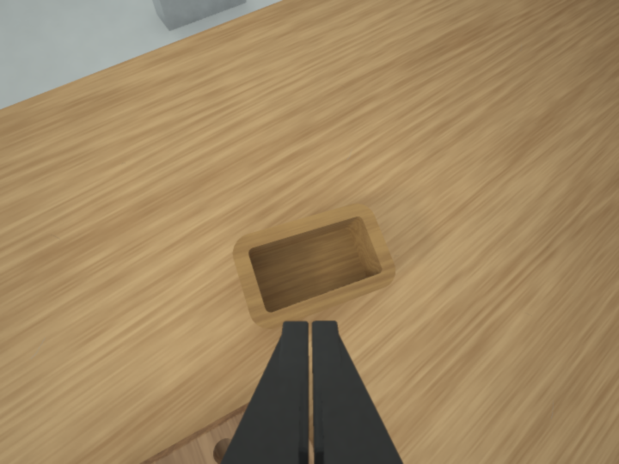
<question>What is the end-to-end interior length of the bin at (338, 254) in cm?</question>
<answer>6.9</answer>
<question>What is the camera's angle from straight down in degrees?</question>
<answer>18</answer>
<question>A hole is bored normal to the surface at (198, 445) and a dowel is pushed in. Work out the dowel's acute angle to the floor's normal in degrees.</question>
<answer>0</answer>
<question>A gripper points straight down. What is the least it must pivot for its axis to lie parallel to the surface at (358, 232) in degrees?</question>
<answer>0</answer>
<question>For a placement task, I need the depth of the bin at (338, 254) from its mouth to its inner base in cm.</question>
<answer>2.7</answer>
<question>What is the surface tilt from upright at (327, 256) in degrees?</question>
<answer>90</answer>
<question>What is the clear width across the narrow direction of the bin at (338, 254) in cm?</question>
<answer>3.5</answer>
